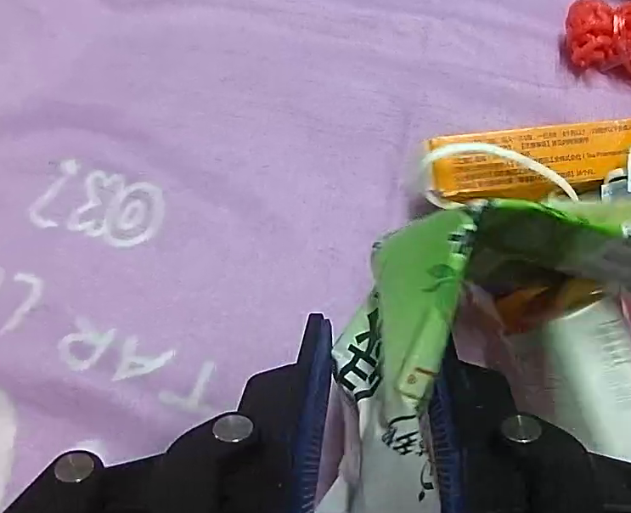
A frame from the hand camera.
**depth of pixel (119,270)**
0.182 m

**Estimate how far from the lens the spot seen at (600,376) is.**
0.106 m

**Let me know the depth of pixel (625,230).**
0.087 m

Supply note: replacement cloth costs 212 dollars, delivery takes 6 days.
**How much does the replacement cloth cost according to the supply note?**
212 dollars

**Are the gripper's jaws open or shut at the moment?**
They are partly open, with a gap between the two jaws.

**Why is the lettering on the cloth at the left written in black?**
The lettering on the cloth is actually white, not black.

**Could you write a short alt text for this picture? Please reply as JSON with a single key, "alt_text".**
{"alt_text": "Black gripper jaws at a green-and-white wrapper above a purple cloth, with an orange package and a red bundle nearby."}

